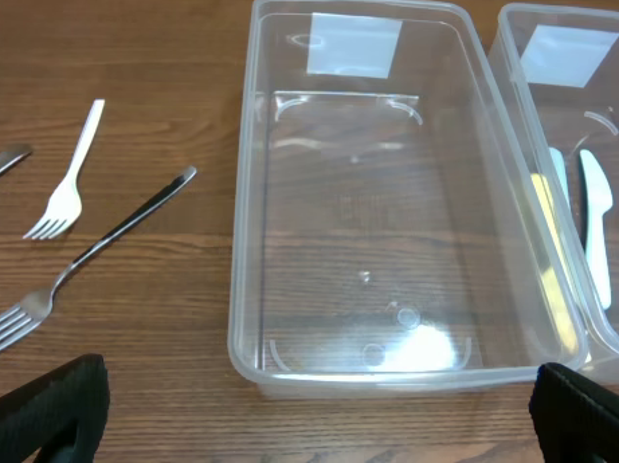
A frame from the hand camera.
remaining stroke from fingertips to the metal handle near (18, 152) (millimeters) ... 289
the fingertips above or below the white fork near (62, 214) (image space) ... below
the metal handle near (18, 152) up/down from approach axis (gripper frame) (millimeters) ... down: 37
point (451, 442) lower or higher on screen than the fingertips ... lower
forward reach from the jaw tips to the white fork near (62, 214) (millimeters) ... 241
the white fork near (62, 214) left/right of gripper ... left
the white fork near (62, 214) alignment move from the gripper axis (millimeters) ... left: 206, down: 73
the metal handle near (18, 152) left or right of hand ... left
